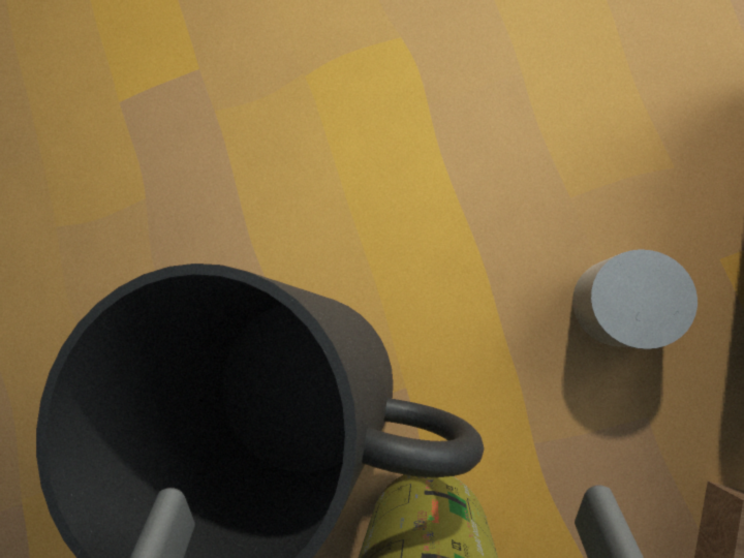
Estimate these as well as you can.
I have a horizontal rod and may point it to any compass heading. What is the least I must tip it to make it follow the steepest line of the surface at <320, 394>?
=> ~0 degrees.
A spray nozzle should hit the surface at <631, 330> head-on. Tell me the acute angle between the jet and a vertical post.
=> ~0 degrees.
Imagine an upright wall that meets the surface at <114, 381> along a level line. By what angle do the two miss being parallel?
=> ~0 degrees.
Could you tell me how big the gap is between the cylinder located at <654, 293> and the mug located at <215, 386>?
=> ~3 inches.
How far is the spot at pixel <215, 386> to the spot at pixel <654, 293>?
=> ~8 inches.
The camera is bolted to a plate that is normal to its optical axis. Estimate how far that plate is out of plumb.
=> ~80 degrees.
